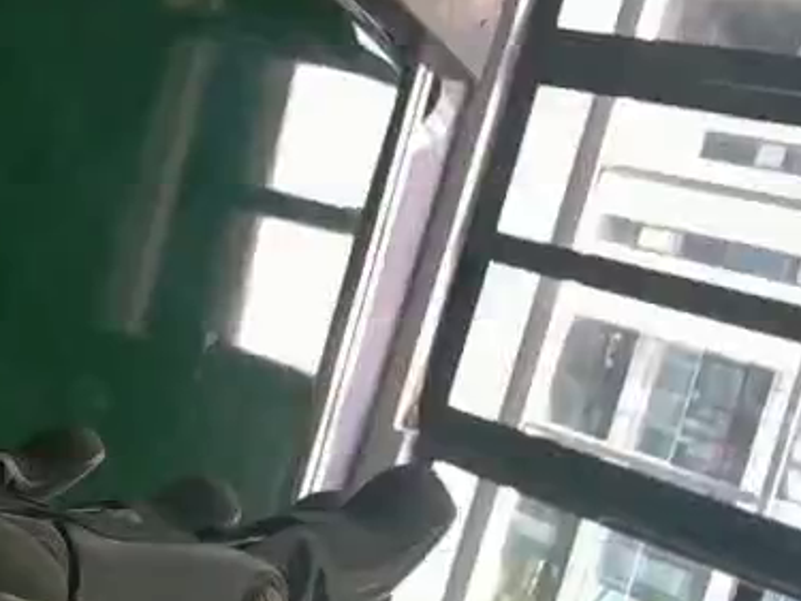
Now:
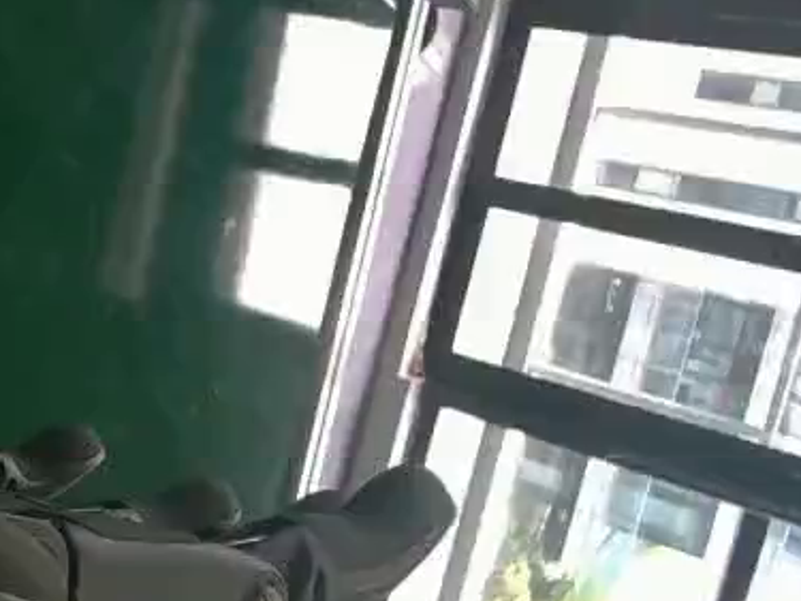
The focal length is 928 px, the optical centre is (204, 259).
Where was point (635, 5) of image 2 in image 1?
[642, 68]
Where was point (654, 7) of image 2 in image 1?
[661, 71]
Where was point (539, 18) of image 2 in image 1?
[546, 76]
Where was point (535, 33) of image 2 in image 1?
[541, 90]
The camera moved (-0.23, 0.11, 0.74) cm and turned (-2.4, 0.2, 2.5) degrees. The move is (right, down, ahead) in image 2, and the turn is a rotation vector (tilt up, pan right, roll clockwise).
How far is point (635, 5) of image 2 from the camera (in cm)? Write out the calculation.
Match in image 1: (642, 68)
Lens distortion: small
With the camera's turn undone = (642, 68) rotated by (2.4, -0.2, -2.5) degrees = (633, 8)
Shift in y = 8 - 5 = 3 px, too small to triangulate
Depth by eye ≈ 238.9 cm
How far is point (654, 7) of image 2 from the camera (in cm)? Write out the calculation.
Match in image 1: (661, 71)
Lens distortion: small
With the camera's turn undone = (661, 71) rotated by (2.4, -0.2, -2.5) degrees = (652, 11)
Shift in y = 11 - 7 = 4 px, too small to triangulate
Depth by eye ≈ 236.7 cm
